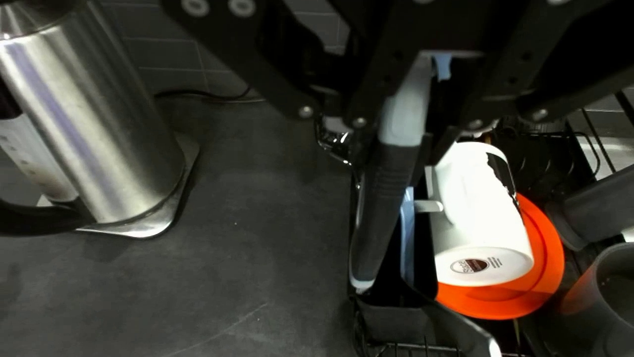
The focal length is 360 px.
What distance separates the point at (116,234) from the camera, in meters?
About 0.375 meters
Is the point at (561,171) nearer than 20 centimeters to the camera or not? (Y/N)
N
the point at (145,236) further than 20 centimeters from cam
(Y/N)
Y
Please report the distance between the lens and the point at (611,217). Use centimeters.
About 34.7 centimeters
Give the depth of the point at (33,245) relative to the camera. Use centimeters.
About 37.5 centimeters
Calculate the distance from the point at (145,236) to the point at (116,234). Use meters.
About 0.029 meters
